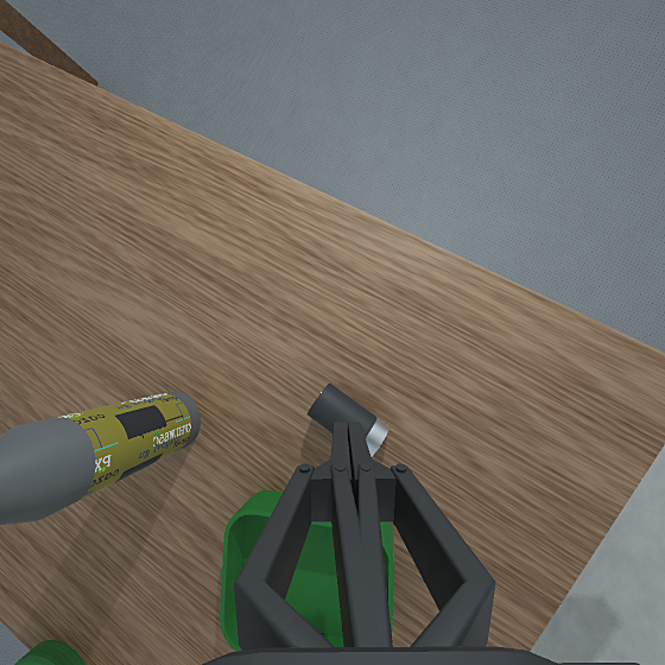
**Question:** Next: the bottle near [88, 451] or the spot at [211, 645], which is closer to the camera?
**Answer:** The bottle near [88, 451]

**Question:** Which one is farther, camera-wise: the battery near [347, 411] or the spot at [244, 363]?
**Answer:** The spot at [244, 363]

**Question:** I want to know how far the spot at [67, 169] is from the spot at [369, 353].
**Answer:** Approx. 39 cm

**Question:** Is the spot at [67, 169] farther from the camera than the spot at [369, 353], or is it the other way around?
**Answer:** The spot at [67, 169]

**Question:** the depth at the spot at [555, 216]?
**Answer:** Approx. 82 cm

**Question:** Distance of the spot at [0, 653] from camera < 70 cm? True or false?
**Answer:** False

